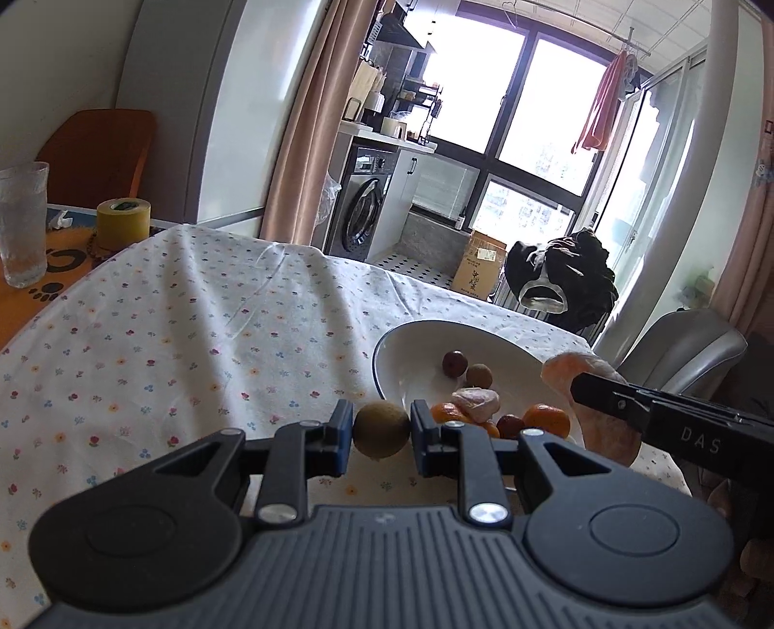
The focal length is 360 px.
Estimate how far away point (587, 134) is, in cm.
165.4
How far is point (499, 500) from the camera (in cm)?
6.3
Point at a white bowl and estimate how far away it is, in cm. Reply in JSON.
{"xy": [409, 354], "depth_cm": 32.5}
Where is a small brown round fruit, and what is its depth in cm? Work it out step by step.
Position in the image: (382, 426)
Opposite edges: (373, 458), (389, 402)
Size in pixels = sqrt((389 - 373)**2 + (458 - 402)**2) = 58 px
Physical size ~ 2.3 cm
Depth = focal length * physical size / size in pixels = 360 * 2.3 / 58 = 14.3 cm
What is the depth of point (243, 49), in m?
0.675
